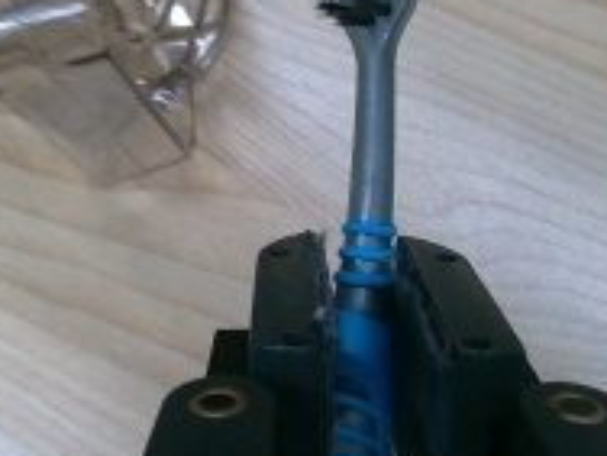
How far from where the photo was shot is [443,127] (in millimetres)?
183

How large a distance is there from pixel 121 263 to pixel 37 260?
0.073 feet

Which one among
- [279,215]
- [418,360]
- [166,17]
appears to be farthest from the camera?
[279,215]

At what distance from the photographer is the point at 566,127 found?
0.18 meters

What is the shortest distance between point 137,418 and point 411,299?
0.10 meters

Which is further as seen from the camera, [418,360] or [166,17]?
[166,17]

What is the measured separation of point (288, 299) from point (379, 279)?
1.6 centimetres

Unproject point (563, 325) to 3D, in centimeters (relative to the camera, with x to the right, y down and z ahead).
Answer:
(6.2, 2.3, 16.6)

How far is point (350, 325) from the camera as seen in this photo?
0.10 m

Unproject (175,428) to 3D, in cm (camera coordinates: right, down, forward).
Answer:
(-1.3, 2.0, 6.9)

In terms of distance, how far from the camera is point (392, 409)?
3.87 inches

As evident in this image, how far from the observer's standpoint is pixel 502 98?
0.605 feet

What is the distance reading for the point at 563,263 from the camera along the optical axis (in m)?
0.17

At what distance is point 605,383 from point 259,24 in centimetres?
12.8

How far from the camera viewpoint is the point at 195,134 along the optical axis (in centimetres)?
18.1

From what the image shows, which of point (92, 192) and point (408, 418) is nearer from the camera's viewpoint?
point (408, 418)

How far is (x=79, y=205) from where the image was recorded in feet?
0.60

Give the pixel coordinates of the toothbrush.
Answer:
[366,189]

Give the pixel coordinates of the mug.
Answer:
(85, 14)
